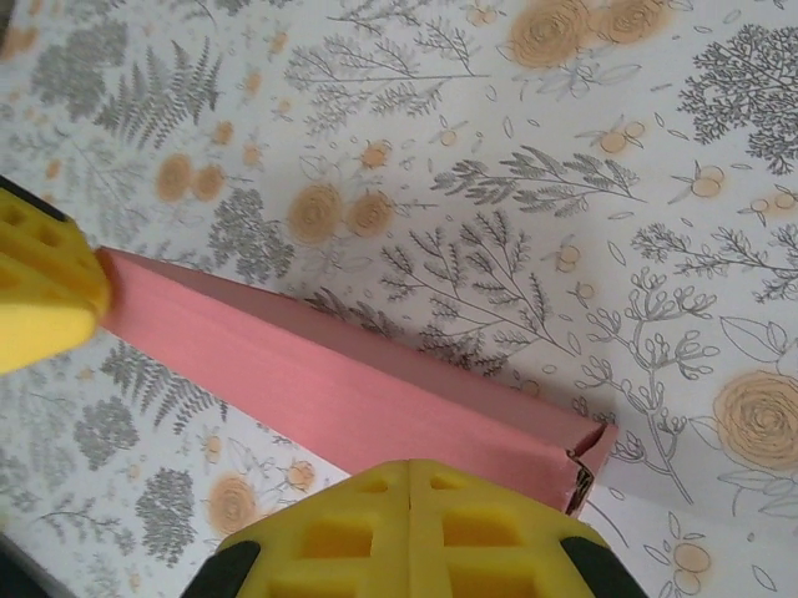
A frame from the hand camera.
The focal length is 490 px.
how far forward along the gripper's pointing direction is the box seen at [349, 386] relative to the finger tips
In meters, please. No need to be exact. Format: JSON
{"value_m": 0.04}
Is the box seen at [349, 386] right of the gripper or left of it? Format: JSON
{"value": "left"}
